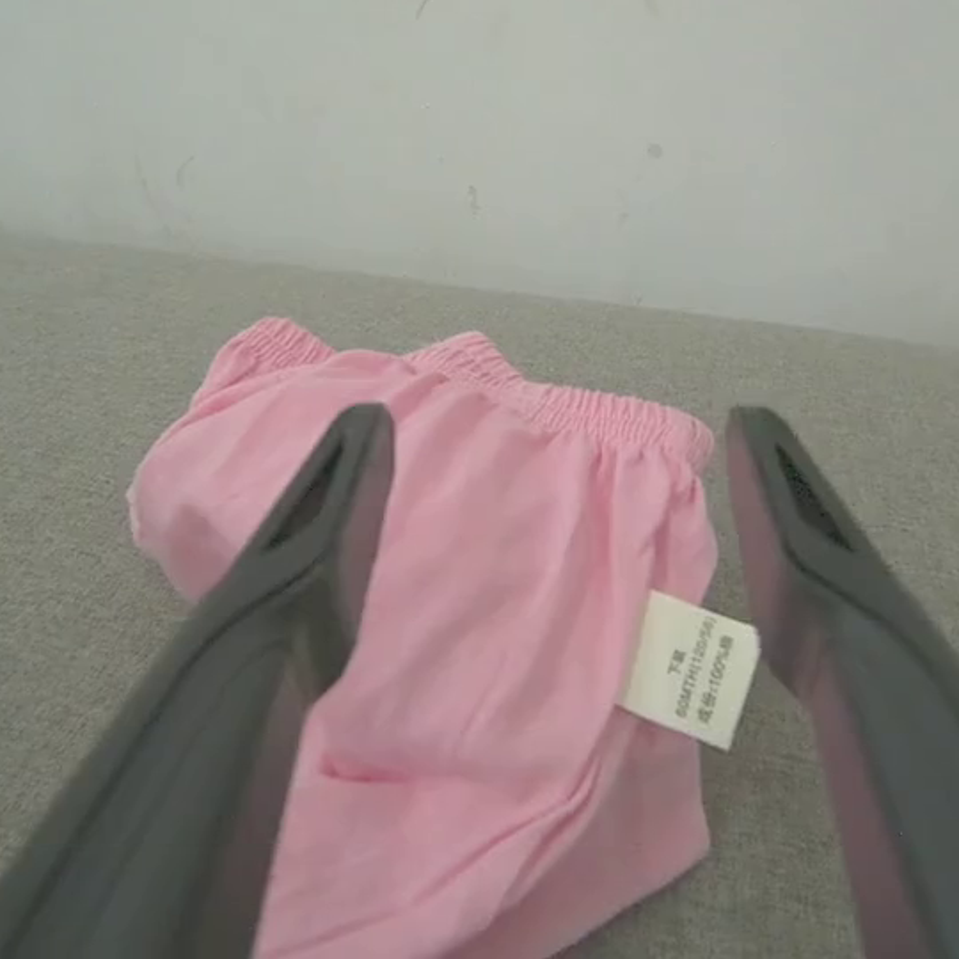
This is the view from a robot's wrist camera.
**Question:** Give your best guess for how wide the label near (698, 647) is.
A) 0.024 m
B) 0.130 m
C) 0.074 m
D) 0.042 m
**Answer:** A

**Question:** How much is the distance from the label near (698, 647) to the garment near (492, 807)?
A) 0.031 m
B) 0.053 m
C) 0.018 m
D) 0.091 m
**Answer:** B

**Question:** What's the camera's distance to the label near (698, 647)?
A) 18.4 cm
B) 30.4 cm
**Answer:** A

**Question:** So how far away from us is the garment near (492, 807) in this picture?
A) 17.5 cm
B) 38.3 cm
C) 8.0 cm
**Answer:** A

